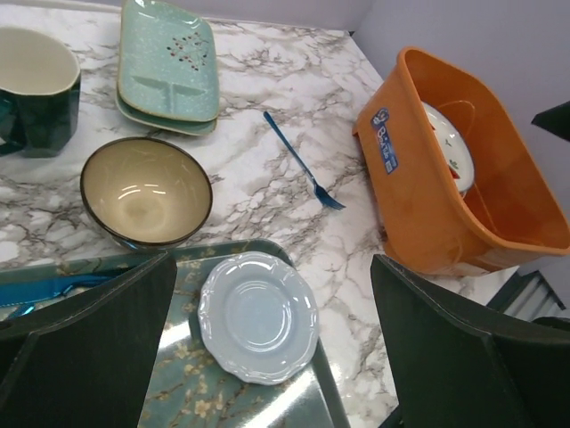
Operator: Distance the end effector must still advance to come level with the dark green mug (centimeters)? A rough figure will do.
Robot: The axial distance from the jaws to the dark green mug is 22 cm.
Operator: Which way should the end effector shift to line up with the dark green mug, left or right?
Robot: Compared with the jaws, the dark green mug is off to the left.
